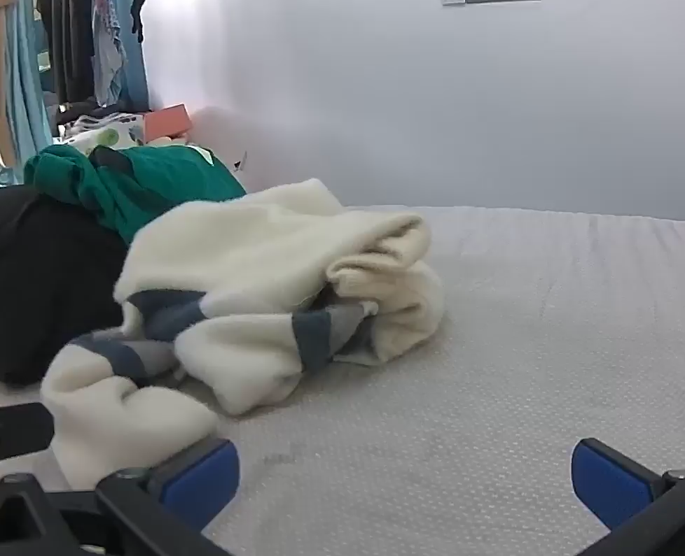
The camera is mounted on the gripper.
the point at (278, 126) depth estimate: 215.4 cm
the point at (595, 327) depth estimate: 51.0 cm
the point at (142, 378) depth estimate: 48.9 cm
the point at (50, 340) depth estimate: 56.9 cm
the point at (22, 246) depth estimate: 59.1 cm
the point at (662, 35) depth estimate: 139.7 cm
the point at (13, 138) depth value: 142.0 cm
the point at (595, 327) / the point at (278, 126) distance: 186.4 cm
